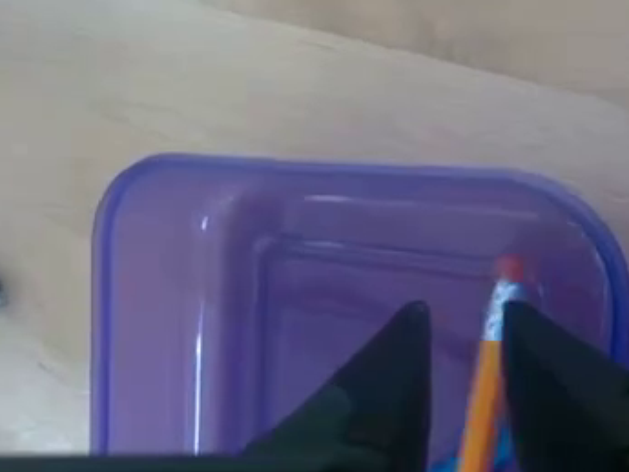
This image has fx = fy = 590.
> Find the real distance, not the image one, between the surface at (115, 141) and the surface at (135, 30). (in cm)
4.0 centimetres
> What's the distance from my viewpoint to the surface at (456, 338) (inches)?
6.1 inches
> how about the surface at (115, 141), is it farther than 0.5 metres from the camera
No
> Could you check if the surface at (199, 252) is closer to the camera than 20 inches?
Yes
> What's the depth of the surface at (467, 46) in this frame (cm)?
15.1 centimetres
